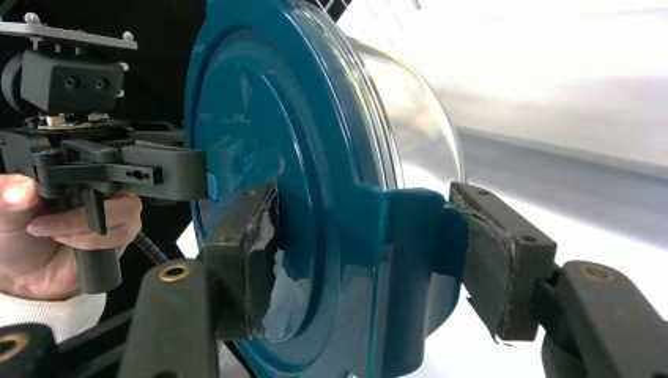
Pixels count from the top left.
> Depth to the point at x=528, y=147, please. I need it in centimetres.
27.2 centimetres
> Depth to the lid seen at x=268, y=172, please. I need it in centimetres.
9.9 centimetres
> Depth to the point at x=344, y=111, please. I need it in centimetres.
7.2 centimetres
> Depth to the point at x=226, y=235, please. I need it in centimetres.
6.5 centimetres
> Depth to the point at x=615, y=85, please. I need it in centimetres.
24.6 centimetres
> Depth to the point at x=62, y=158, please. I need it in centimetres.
16.6 centimetres
